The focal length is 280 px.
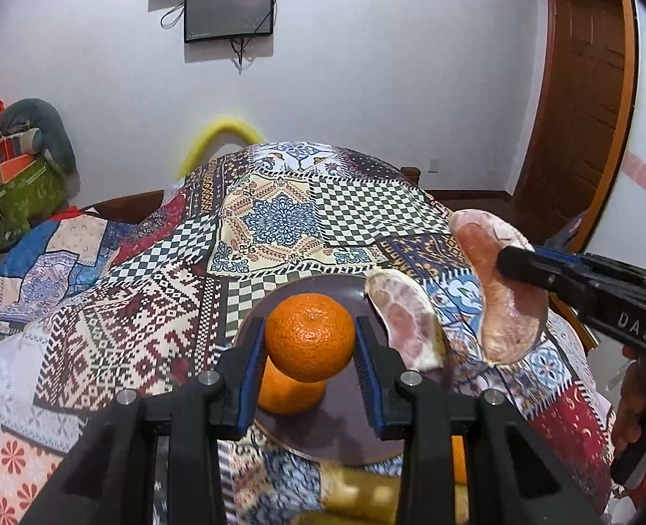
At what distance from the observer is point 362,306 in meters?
0.292

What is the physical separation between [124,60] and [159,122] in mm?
397

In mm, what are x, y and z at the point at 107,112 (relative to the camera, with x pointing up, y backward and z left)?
(725, -929, 1048)

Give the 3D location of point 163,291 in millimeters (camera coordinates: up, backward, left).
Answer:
(-34, -277, 177)

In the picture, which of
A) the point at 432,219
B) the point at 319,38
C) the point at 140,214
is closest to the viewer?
the point at 432,219

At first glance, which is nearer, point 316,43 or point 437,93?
point 316,43

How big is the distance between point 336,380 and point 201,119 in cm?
134.2

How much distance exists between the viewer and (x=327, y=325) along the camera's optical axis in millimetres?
103

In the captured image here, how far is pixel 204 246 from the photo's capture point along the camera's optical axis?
35.8cm

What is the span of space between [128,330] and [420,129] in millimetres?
1699

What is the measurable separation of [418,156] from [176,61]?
4.786ft

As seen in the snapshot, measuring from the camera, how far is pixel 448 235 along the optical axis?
17.84 inches

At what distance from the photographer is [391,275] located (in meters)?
0.286

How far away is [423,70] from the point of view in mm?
1221

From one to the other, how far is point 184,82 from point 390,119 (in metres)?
1.094

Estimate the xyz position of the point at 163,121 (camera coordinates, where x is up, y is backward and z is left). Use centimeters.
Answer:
(67.9, -107.9, 76.6)

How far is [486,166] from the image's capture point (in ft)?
5.828

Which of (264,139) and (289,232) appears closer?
(289,232)

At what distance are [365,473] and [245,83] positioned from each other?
1410mm

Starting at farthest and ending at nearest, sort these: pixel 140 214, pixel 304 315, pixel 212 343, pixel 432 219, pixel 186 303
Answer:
pixel 140 214
pixel 432 219
pixel 186 303
pixel 212 343
pixel 304 315

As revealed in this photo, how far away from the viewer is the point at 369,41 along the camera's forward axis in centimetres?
107.3

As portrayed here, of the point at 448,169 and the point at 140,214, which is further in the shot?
the point at 448,169

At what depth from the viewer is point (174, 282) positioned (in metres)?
0.300
